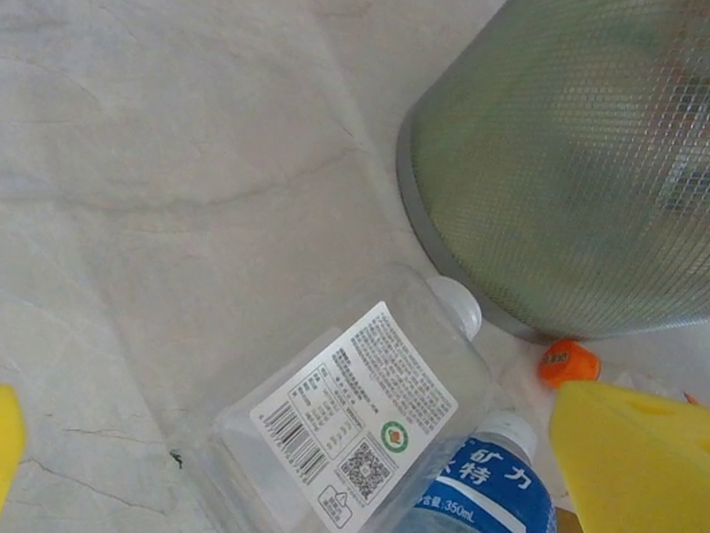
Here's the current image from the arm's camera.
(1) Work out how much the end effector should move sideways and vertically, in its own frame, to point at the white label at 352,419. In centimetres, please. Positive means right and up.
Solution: 2.9, -10.1
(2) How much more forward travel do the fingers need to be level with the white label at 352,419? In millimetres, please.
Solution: 91
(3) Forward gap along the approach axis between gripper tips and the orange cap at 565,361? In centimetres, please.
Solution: 17.5
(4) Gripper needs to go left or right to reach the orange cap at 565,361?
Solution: right
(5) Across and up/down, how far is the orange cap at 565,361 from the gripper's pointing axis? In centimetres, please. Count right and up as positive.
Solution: 17.0, -14.6
